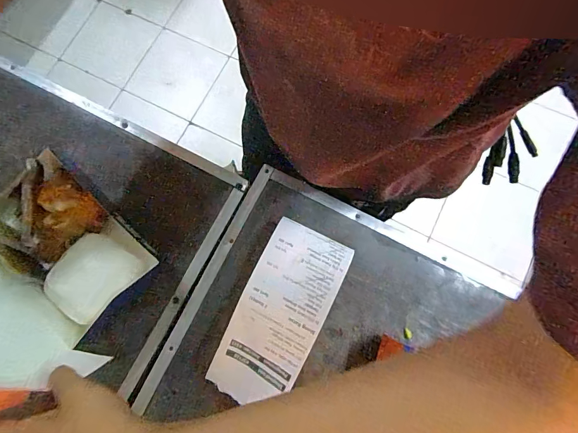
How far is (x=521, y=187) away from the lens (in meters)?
0.425

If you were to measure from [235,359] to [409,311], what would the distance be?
0.187 m

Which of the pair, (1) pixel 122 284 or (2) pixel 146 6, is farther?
(2) pixel 146 6

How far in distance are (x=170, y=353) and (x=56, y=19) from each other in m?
1.468

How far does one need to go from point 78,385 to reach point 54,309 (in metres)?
0.137

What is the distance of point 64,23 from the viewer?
1.288m

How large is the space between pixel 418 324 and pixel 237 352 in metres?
0.189

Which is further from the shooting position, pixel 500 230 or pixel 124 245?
pixel 500 230

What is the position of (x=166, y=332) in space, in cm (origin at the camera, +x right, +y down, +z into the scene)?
(-13.1, 12.2, 39.3)

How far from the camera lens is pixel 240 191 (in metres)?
0.424

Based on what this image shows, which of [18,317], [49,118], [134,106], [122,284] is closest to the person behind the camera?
[18,317]

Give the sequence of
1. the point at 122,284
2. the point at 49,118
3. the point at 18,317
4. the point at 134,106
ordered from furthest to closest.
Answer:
the point at 134,106 > the point at 49,118 > the point at 122,284 > the point at 18,317

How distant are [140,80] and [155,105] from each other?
12.5 centimetres

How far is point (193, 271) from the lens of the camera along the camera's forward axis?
0.405m

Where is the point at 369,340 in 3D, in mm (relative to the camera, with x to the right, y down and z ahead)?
(81, 126, 402)

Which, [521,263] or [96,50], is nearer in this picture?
[521,263]

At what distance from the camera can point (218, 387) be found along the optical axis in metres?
0.379

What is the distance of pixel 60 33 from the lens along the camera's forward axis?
4.193 ft

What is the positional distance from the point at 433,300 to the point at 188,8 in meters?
1.414

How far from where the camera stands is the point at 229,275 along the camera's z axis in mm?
405

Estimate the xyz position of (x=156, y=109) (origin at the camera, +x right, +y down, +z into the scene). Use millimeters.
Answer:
(-482, -389, 1286)

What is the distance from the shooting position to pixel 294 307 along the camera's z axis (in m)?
0.357

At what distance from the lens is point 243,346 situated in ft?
1.207
